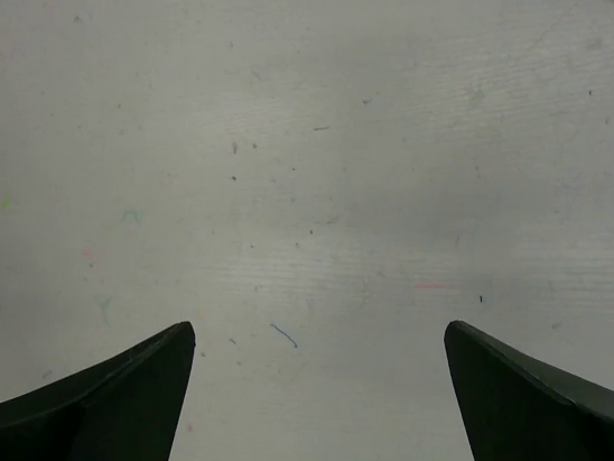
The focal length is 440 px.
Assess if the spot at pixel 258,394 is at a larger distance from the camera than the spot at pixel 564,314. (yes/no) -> Yes
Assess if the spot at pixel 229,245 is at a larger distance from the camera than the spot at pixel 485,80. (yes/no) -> Yes
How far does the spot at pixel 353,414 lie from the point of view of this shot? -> 30.3 centimeters
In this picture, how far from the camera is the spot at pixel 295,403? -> 32.0 centimeters
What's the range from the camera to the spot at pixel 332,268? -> 29.0 centimeters
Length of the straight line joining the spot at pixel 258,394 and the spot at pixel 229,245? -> 11.6 centimeters
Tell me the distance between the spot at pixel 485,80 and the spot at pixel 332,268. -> 14.4 centimeters
